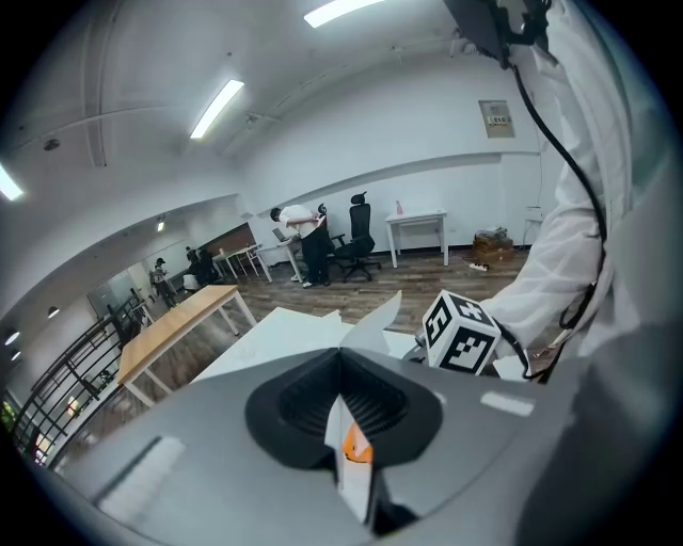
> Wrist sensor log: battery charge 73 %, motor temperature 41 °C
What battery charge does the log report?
The battery charge is 73 %.
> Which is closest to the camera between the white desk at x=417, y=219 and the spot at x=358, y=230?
white desk
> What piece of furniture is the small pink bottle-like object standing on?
A white table
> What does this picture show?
A fisheye view from a gripper shows a large white room with a wooden floor, tables, office chairs, a person bending over a desk, and a black-and-white patterned cube close by.
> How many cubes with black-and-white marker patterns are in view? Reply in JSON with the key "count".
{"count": 1}
